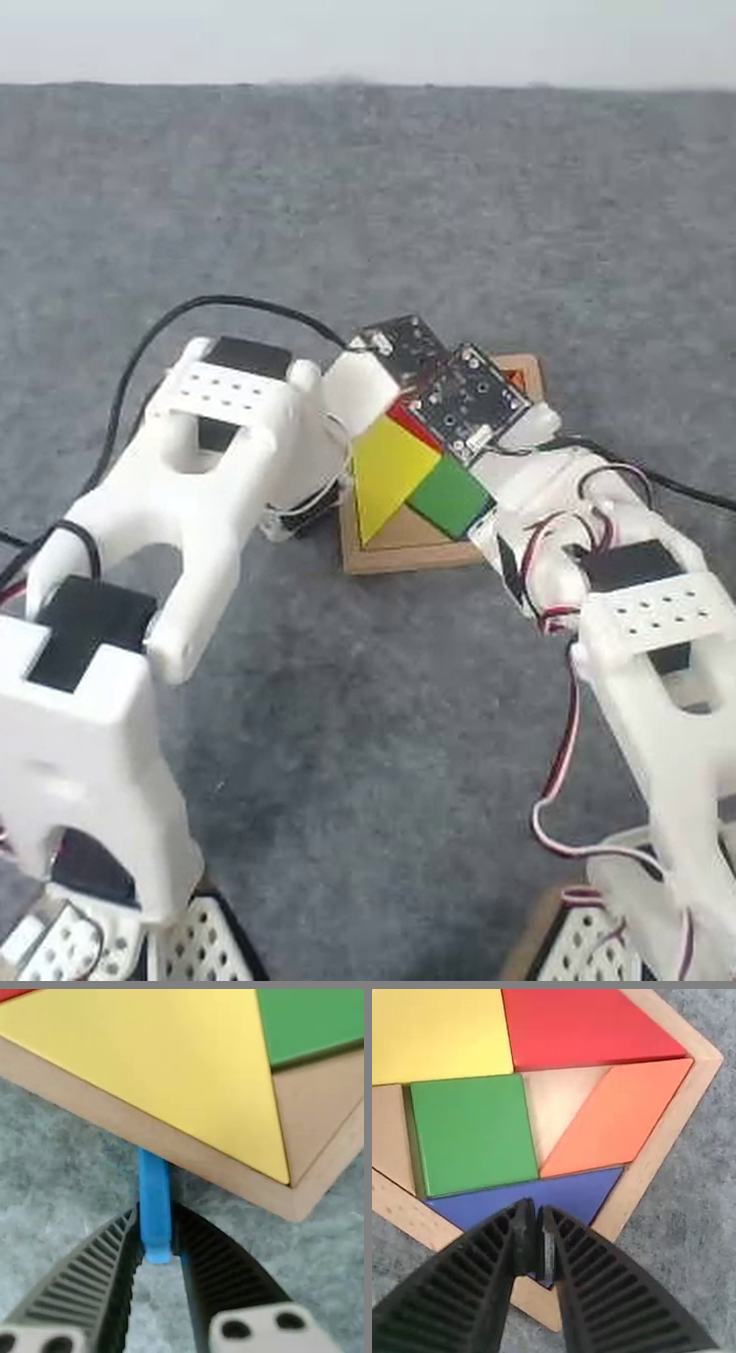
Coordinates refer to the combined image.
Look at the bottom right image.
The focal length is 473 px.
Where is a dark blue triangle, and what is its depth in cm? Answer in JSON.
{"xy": [573, 1193], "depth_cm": 16.1}
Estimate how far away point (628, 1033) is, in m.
0.174
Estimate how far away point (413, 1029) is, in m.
0.150
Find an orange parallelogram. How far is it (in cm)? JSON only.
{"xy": [615, 1113], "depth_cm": 17.0}
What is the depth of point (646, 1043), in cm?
17.6
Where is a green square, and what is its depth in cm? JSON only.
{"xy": [473, 1133], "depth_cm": 15.1}
